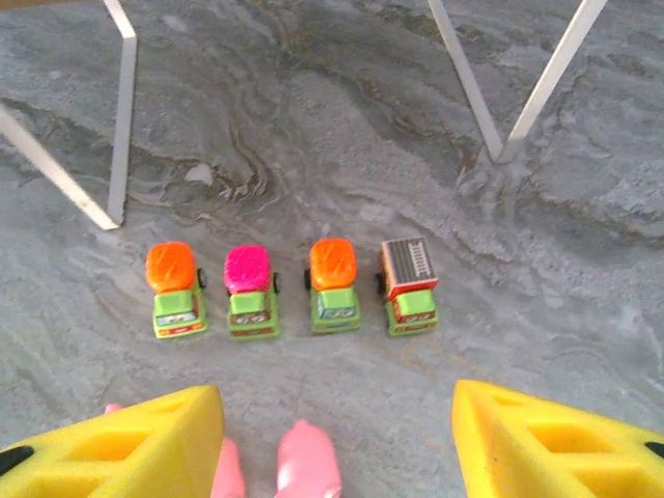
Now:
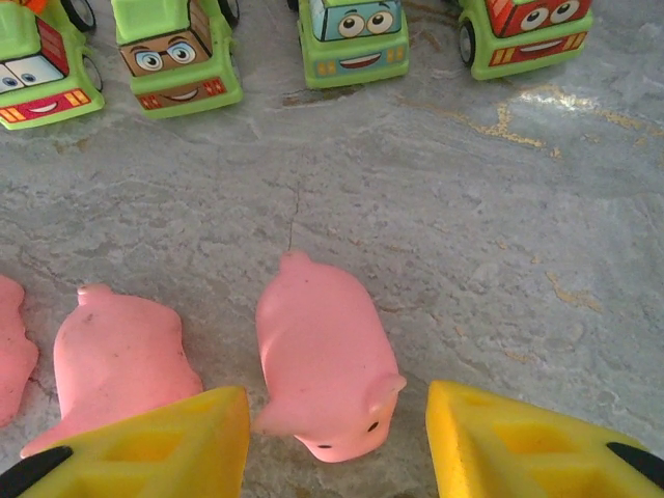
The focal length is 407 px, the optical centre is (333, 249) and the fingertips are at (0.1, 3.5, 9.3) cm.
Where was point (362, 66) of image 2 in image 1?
[338, 326]
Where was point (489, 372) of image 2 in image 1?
[392, 487]
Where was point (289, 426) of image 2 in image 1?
out of view
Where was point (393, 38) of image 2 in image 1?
[352, 317]
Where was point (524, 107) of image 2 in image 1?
[413, 349]
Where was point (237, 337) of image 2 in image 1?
[264, 460]
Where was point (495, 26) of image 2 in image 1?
[396, 318]
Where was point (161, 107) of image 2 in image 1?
[240, 335]
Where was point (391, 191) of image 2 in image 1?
[348, 386]
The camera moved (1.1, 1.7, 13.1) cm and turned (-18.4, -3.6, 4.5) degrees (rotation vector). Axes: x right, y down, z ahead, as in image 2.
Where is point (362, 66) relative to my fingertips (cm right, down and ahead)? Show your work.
Match in image 1: (338, 326)
Lens distortion: small
With the camera's turn undone = (338, 326) rotated by (18.4, 3.6, -4.5) degrees = (365, 193)
Disparity in y = 193 - 66 = 127 px
Pixels from centre = 193 - 249 = -56 px
Depth = (focal length × move down - pixels from centre × move ahead) / disparity = (407 × 1.7 - (-56) × 13.1) / 127 = (691.9 - (-733.6)) / 127 = 1425.5 / 127 = 11.2 cm
Right of the camera = (x - centre x) × depth / focal length = (362 - 333) × 11.2 / 407 = 0.8 cm
Down from the camera = (y - centre y) × depth / focal length = (66 - 249) × 11.2 / 407 = -5.0 cm
Offset = (right, down, depth) - fingertips = (0.8, -5.0, 11.2) - (0.1, 3.5, 9.3) = (0.7, -8.5, 1.9) cm
Would closing now pinch that exact spot? no
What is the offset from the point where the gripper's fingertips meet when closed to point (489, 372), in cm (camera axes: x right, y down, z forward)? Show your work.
Match in image 1: (392, 487)
Lens distortion: small
With the camera's turn undone = (392, 487) rotated by (18.4, 3.6, -4.5) degrees = (422, 331)
Disparity in x = 422 - 489 = -67 px
Pixels from centre = 422 - 333 = 89 px
Depth = (focal length × move right - pixels from centre × move ahead) / disparity = (407 × 1.1 - 89 × 13.1) / (-67) = (447.7 - 1165.9) / (-67) = -718.2 / (-67) = 10.7 cm
Right of the camera = (x - centre x) × depth / focal length = (489 - 333) × 10.7 / 407 = 4.1 cm
Down from the camera = (y - centre y) × depth / focal length = (372 - 249) × 10.7 / 407 = 3.2 cm
Offset = (right, down, depth) - fingertips = (4.1, 3.2, 10.7) - (0.1, 3.5, 9.3) = (4.0, -0.3, 1.4) cm
Would closing now pinch that exact spot? maybe
